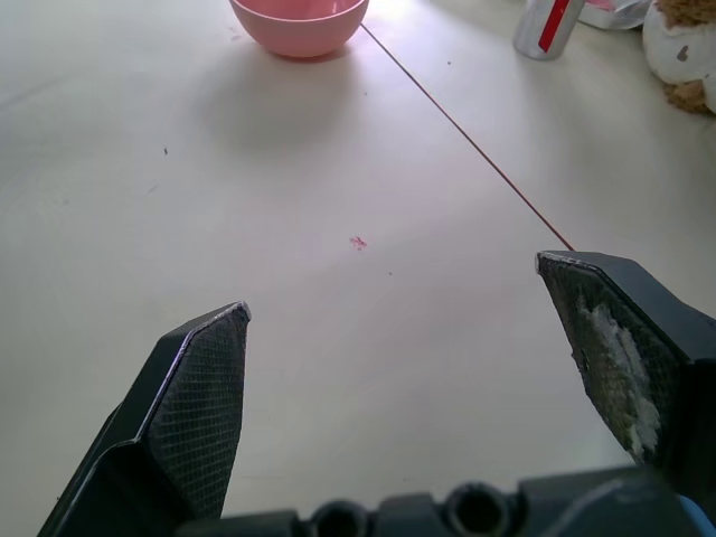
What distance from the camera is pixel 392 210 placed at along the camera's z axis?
0.314 meters

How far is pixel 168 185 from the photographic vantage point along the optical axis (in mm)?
296

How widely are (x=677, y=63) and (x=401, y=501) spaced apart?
43.8cm

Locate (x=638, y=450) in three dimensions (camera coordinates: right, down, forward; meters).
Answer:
(0.045, 0.028, 0.068)

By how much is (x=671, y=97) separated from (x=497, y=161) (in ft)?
0.579

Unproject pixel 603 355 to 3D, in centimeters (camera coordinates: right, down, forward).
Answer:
(4.4, 1.5, 7.6)

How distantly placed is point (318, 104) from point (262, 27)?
0.072 metres

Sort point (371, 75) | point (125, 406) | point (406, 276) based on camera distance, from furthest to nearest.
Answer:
point (371, 75) → point (406, 276) → point (125, 406)

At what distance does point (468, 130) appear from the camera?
0.367 meters

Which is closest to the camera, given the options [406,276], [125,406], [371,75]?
[125,406]

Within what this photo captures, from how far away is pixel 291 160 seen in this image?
32.3 cm

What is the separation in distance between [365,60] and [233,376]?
1.203ft

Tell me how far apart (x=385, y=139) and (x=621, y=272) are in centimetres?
29.5

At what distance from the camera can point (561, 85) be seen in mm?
402

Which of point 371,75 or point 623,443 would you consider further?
point 371,75

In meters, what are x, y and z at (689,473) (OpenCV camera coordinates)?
(0.047, 0.029, 0.061)

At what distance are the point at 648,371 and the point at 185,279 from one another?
0.804ft

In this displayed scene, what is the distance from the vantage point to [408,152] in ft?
1.134

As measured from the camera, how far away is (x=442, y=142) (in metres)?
0.356

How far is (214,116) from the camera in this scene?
33.3 cm

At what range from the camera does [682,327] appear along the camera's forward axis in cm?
6.1

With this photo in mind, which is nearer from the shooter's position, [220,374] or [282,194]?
[220,374]
